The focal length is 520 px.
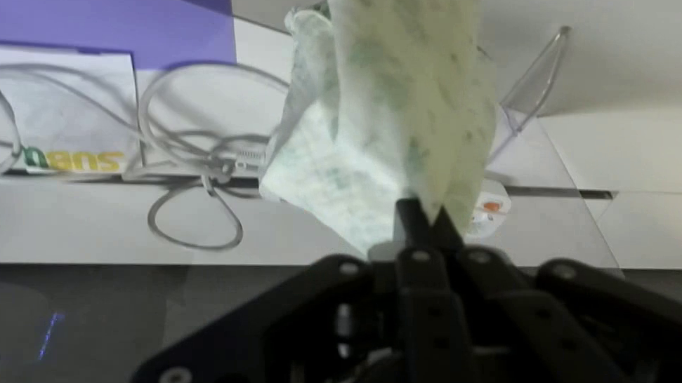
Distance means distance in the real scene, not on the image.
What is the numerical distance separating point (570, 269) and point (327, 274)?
57mm

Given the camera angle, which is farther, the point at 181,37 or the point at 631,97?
the point at 631,97

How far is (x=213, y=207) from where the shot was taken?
24.90 inches

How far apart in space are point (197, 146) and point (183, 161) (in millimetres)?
23

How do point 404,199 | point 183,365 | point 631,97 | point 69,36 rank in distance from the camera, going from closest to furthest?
1. point 183,365
2. point 404,199
3. point 69,36
4. point 631,97

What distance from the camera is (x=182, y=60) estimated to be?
489 mm

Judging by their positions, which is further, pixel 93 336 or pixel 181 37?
pixel 93 336

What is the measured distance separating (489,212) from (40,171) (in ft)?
1.720

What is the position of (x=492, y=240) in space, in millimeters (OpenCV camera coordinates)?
(209, 68, 722)

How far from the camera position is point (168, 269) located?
2.423 feet

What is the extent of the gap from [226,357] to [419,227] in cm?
7.3

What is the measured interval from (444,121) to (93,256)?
0.642 m

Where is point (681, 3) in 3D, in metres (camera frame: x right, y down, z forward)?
(0.335, -0.186, 0.510)

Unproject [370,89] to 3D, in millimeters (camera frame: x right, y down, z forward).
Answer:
(10, -33, 167)

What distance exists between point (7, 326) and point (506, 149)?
64.6 centimetres

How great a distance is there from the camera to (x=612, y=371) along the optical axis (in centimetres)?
8.2

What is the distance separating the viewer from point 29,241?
0.651 m

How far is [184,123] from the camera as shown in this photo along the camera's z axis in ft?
1.780

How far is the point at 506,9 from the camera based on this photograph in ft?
1.624

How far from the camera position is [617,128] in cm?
62.7

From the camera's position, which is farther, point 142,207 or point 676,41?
point 142,207

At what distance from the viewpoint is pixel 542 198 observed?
2.130ft

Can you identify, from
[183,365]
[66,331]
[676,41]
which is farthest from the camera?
[66,331]
